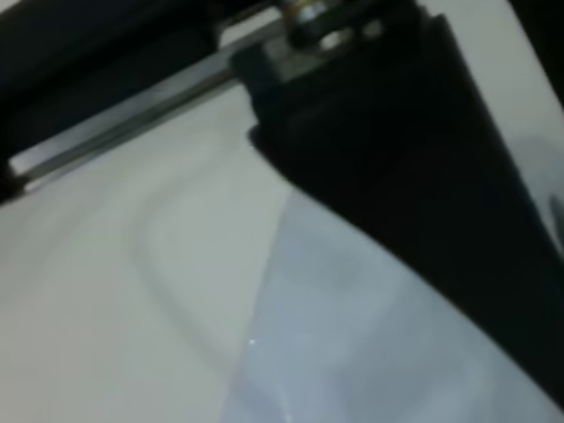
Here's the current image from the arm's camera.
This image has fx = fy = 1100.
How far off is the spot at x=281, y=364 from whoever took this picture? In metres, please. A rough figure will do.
0.30
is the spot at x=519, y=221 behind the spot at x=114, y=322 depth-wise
no
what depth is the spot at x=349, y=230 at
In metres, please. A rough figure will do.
0.32
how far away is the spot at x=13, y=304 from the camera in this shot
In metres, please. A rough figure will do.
0.36
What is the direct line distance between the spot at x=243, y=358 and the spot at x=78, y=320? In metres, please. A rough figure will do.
0.06
